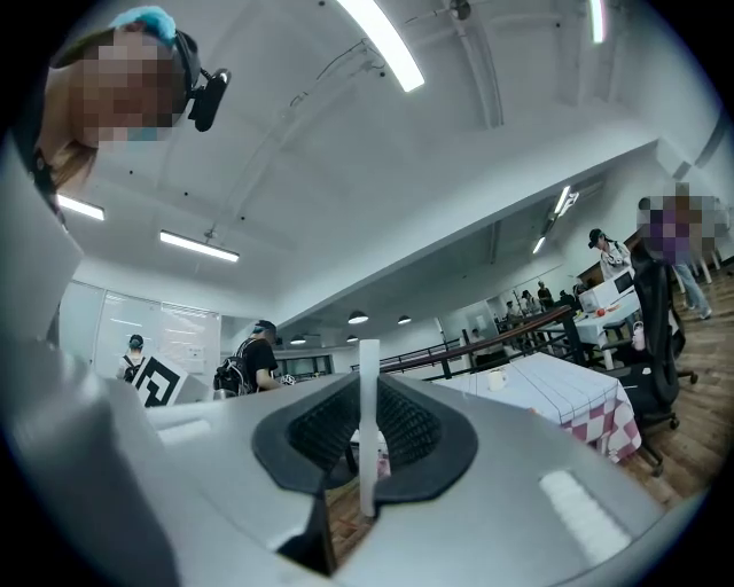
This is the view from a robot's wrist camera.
Weighing the spot at (x=290, y=317) against the spot at (x=465, y=166) for camera distance, the nearer is the spot at (x=465, y=166).
Measured from the camera, the spot at (x=376, y=214) is 1.8 metres away.
The distance separating the spot at (x=380, y=205) and the spot at (x=290, y=317) is roughly 1.9 metres.
The scene depth at the spot at (x=286, y=304) is 2.4 metres.
The depth of the spot at (x=387, y=193) is 1.8 metres.
The camera is separated from the spot at (x=380, y=205) by 1.8 metres.
The distance from the camera to the spot at (x=400, y=143) is 1.5 metres.
